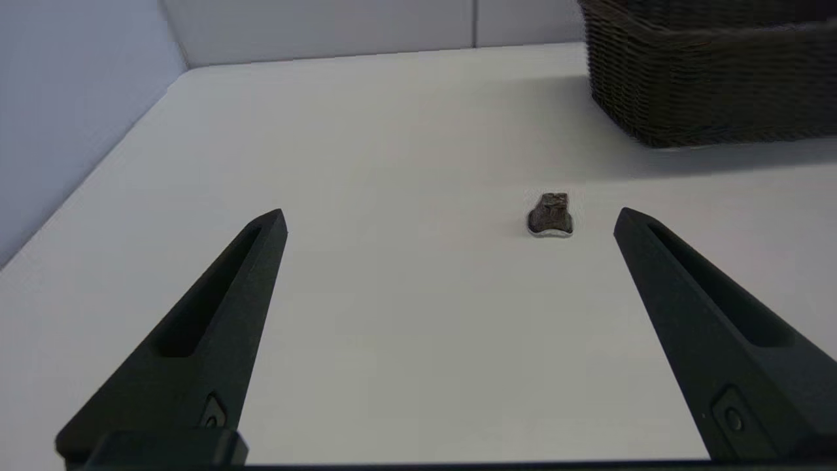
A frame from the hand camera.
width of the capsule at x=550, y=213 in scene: 3.1cm
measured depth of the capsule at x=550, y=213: 30.8cm
